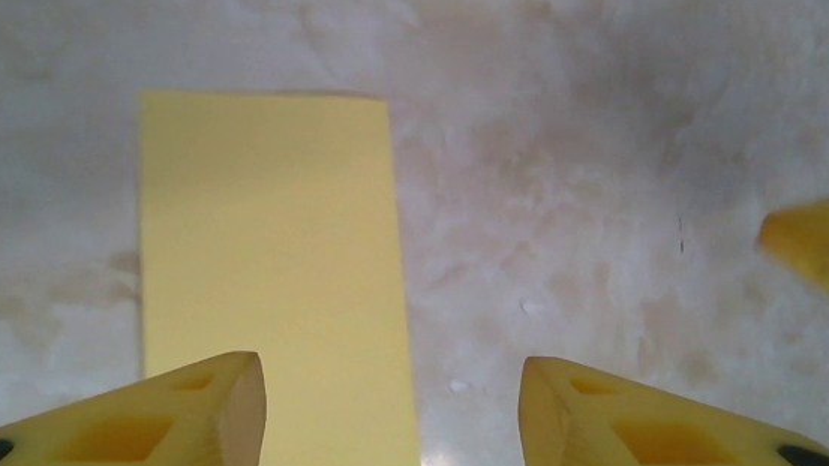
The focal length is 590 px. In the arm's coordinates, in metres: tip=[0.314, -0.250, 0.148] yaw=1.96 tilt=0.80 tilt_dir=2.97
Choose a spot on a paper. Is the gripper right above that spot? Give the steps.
Paper: pixel (272, 243)
Where the gripper would land: (209, 330)
Offset right in the picture ≈ 0.022 m
Offset up in the picture ≈ 0.032 m
Picture right, in the arm's axes = (cos(yaw), sin(yaw)) = (cos(1.96), sin(1.96)) = (-0.379, 0.925)
Picture up, in the arm's axes = (-sin(yaw), cos(yaw)) = (-0.925, -0.379)
Move = offset right × picture right + offset up × picture up = 0.022 × (-0.379, 0.925) + 0.032 × (-0.925, -0.379) = (-0.038, 0.008) m
Target = tip + move = (0.314, -0.250) + (-0.038, 0.008) = (0.276, -0.242) m
Length of the move = √((-0.038)² + 0.008²) = 0.039 m
Lined up (within 0.02 m)? 0.039 ≥ 0.02, so no
